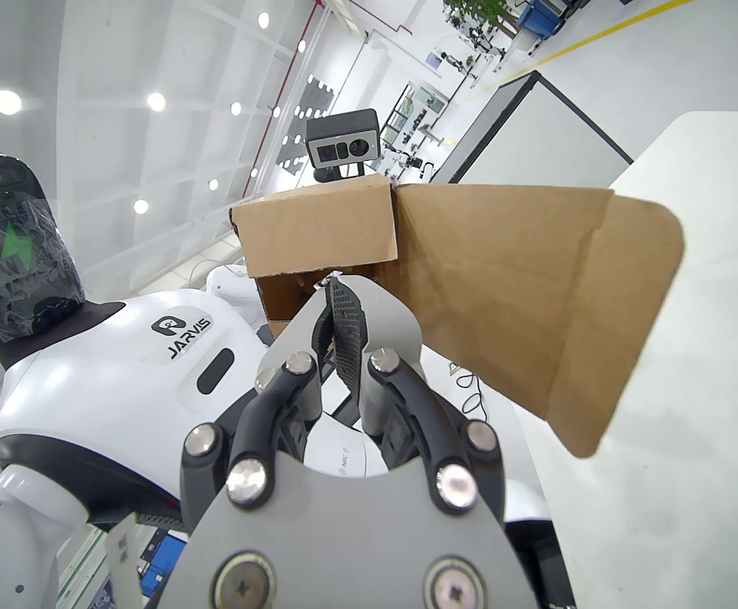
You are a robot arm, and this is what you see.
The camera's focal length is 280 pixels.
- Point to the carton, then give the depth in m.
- (496, 275), 0.104 metres
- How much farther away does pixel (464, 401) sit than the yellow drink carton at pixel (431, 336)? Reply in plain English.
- I don't see a yellow drink carton.
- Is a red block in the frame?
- No
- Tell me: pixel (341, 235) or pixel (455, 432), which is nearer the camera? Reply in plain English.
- Pixel (455, 432).
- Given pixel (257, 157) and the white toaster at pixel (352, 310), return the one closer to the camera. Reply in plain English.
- I can't tell, because I don't see any white toaster.
